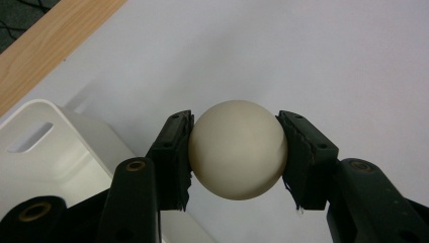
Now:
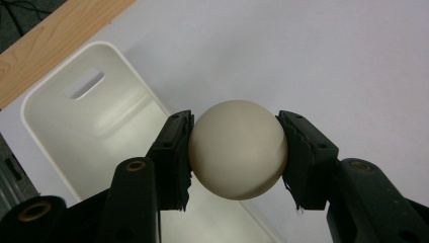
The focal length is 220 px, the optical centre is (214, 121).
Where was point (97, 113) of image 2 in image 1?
[54, 158]
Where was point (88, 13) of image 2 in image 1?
[44, 48]
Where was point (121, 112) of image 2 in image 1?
[80, 154]
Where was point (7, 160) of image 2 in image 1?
out of view
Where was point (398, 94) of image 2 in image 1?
[351, 118]
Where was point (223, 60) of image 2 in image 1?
[179, 93]
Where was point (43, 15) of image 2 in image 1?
[14, 32]
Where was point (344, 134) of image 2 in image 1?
hidden
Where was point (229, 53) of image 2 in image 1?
[185, 85]
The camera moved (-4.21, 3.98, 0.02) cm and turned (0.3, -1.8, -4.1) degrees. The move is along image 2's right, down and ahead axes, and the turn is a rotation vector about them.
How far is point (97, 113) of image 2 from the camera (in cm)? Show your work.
Same point in image 1: (54, 158)
Lens distortion: small
Without the rotation = (54, 158) rotated by (-0.3, 1.8, 4.1) degrees = (62, 147)
Shift in x = 62 - 97 = -35 px
Pixels from centre = 62 - 214 = -152 px
Depth = (focal length * move right - pixels from centre * move ahead) / shift = (220 * (-4.21) - (-152) * 0.02) / (-35) = (-926.2 - (-3.04)) / (-35) = -923.16 / (-35) = 26.4 cm
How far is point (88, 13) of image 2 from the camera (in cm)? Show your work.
Same point in image 1: (44, 48)
Lens distortion: small
Without the rotation = (44, 48) rotated by (-0.3, 1.8, 4.1) degrees = (60, 40)
Shift in x = 60 - 88 = -28 px
Pixels from centre = 60 - 214 = -154 px
Depth = (focal length * move right - pixels from centre * move ahead) / shift = (220 * (-4.21) - (-154) * 0.02) / (-28) = (-926.2 - (-3.08)) / (-28) = -923.12 / (-28) = 33.0 cm
